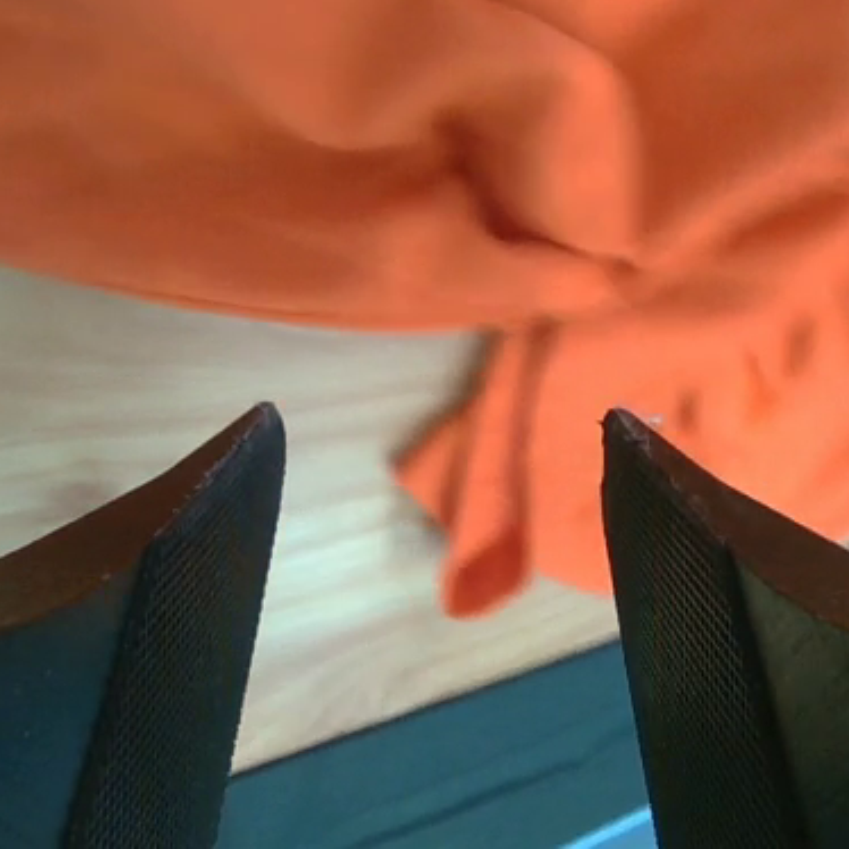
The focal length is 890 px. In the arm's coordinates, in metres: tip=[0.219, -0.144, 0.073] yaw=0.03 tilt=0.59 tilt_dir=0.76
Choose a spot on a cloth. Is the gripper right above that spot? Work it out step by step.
Cloth: at (695, 78)
Spot straight below the gripper: (331, 303)
Error right in the image ≈ 0.089 m
Error up in the image ≈ 0.040 m
Image right, in the arm's axes = (cos(yaw), sin(yaw)) = (cos(0.03), sin(0.03)) = (1.000, 0.030)
Image up, in the arm's axes = (-sin(yaw), cos(yaw)) = (-0.030, 1.000)
Move = error right × image right + error up × image up = 0.089 × (1.000, 0.030) + 0.040 × (-0.030, 1.000) = (0.088, 0.043) m
Target = tip + move = (0.219, -0.144) + (0.088, 0.043) = (0.307, -0.101) m
Length of the move = √(0.088² + 0.043²) = 0.098 m
Lined up (within 0.02 m)? 0.098 ≥ 0.02, so no
